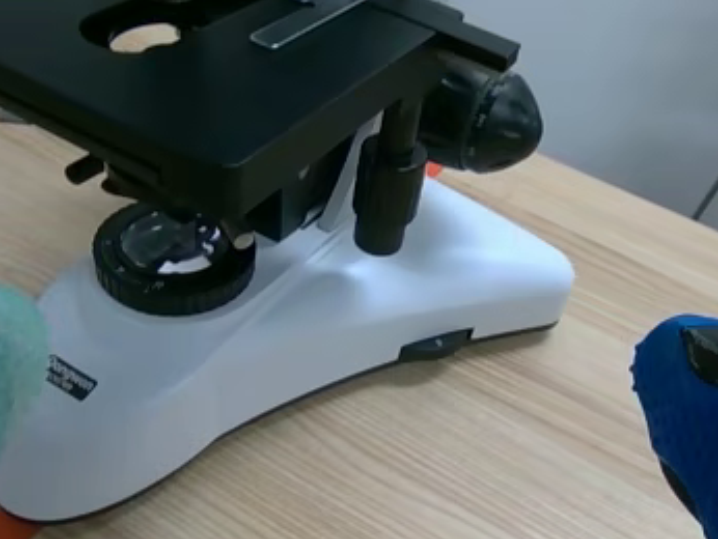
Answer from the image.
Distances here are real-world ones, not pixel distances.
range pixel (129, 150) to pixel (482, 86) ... 6.6 inches
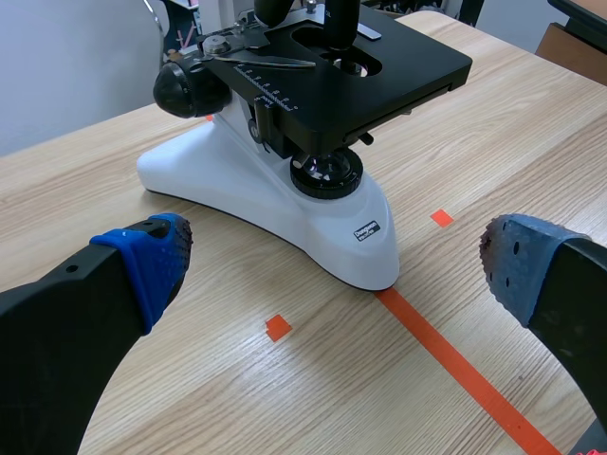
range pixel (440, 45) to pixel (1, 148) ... 49.2 inches
